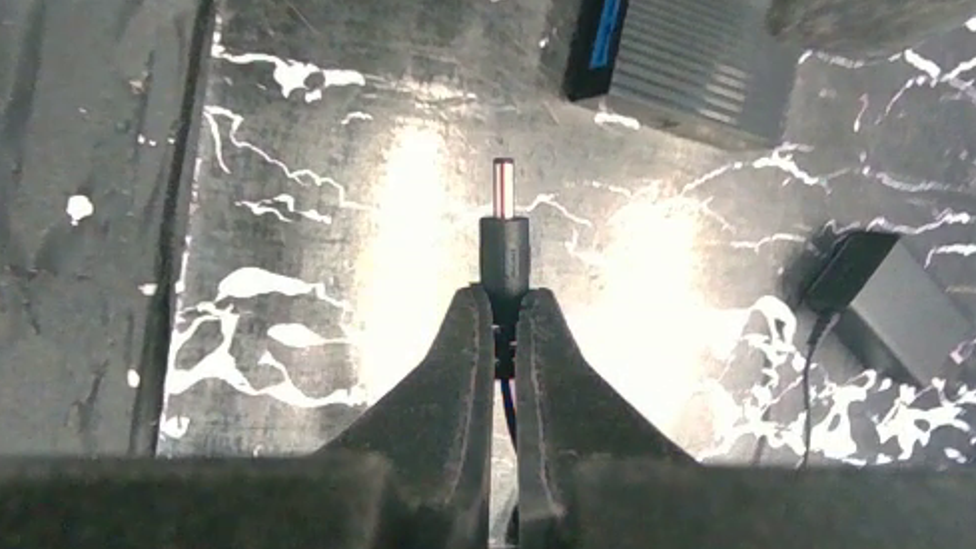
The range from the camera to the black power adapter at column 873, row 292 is 30.2 cm.
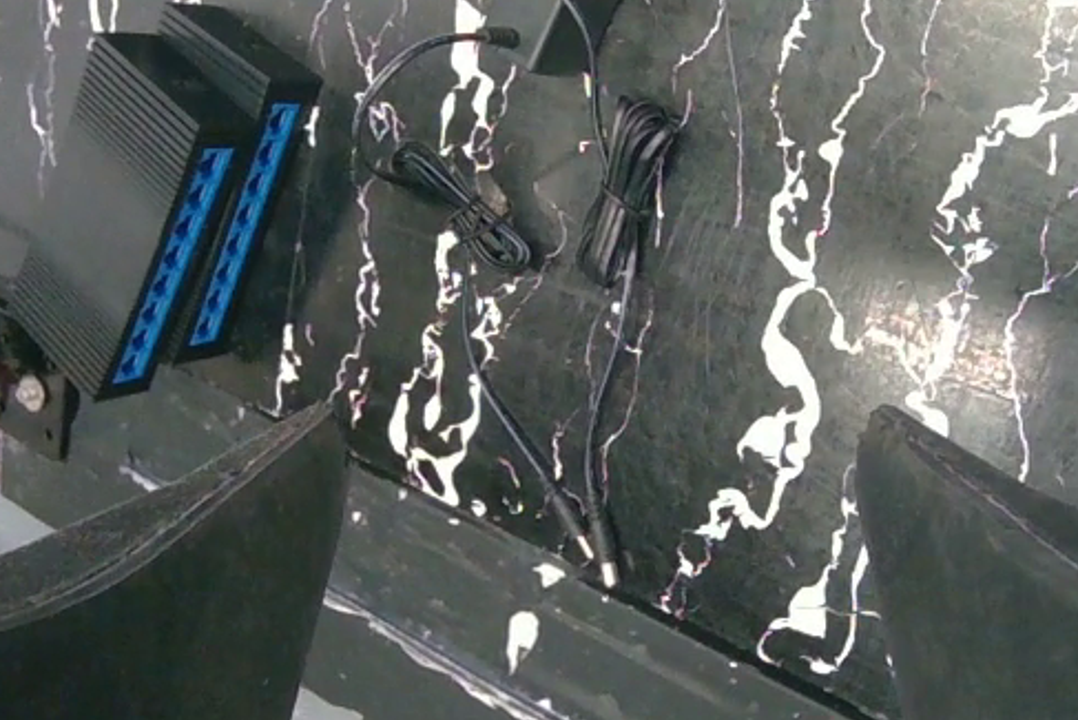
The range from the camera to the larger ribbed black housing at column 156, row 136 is 35.7 cm.
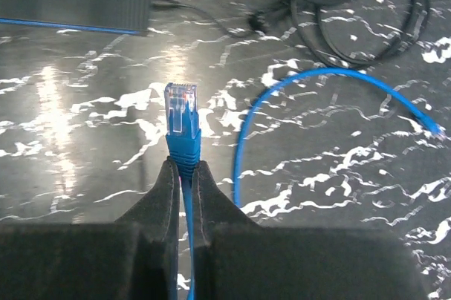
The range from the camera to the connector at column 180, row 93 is 12.4 cm.
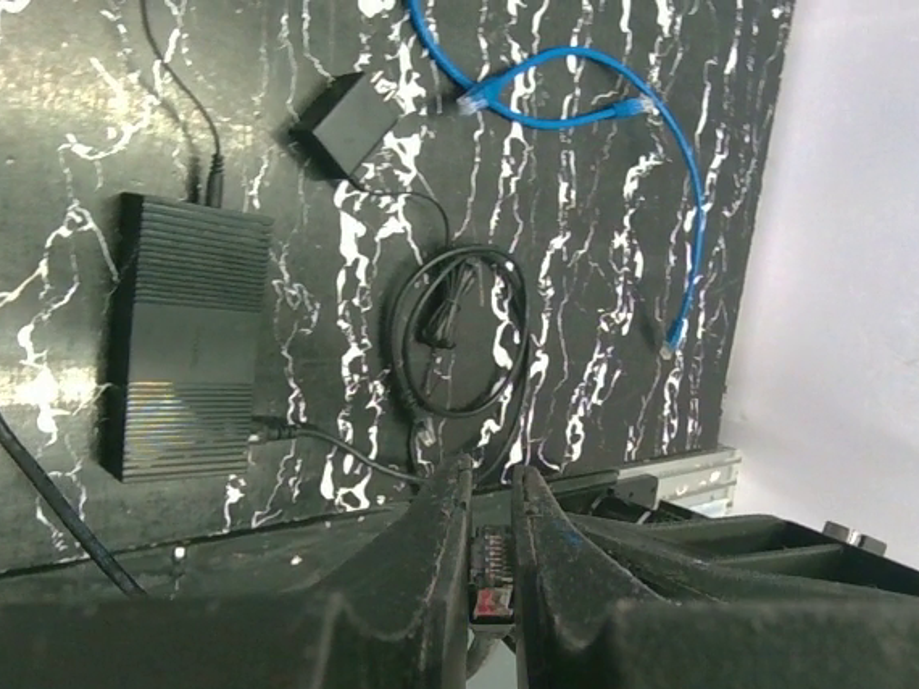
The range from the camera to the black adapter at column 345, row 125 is 38.2 cm.
